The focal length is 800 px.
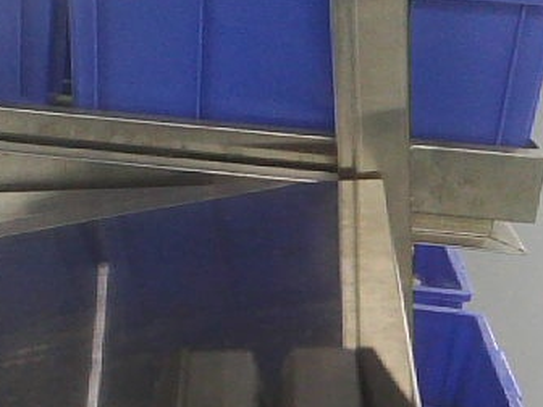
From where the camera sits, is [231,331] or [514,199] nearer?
[231,331]

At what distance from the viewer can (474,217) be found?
29.36 inches

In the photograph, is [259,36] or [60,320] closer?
[60,320]

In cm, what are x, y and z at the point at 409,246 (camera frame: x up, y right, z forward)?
(-3.8, 12.2, 70.4)

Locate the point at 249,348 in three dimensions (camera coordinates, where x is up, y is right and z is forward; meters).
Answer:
(-0.079, -0.012, 0.438)

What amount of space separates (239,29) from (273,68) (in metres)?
0.05

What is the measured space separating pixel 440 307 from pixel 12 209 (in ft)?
2.61

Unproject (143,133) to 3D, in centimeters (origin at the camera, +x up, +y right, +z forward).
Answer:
(6.6, -12.1, 75.0)

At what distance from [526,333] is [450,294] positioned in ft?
2.07

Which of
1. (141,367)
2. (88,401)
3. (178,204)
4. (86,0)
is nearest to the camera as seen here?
(88,401)

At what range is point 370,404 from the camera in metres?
0.10

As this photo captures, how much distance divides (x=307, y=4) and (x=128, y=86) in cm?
18.9

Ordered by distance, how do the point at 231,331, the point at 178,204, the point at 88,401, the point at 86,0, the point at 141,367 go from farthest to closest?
the point at 86,0 → the point at 178,204 → the point at 231,331 → the point at 141,367 → the point at 88,401

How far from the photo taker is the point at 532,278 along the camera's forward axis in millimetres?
2155

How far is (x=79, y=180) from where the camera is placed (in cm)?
73.8

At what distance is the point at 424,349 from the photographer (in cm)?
130.8

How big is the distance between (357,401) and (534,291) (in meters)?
2.10

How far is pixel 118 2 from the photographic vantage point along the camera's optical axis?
2.420 ft

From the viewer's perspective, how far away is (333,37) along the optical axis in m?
0.67

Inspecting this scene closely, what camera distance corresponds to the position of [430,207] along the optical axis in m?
0.75

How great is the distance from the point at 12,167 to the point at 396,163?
1.155 feet

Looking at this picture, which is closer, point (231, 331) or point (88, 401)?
point (88, 401)

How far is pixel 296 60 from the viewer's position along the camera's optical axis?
745 millimetres
